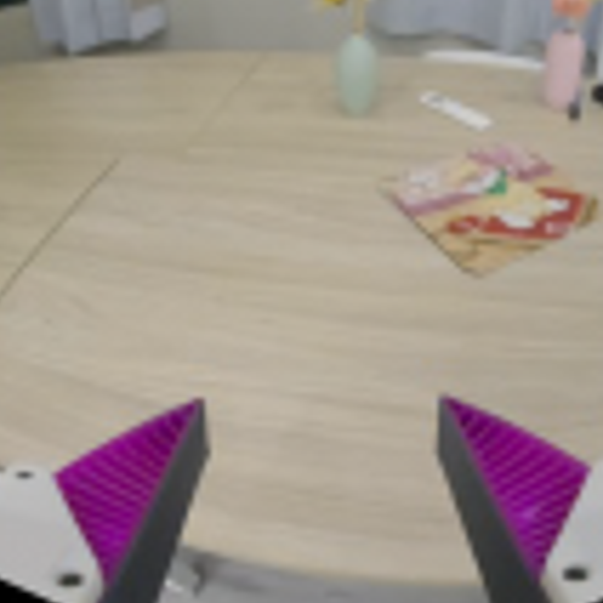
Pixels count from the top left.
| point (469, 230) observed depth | 553 mm |
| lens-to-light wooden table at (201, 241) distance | 571 mm |
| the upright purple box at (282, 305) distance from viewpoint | Not found |
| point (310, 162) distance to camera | 681 mm |
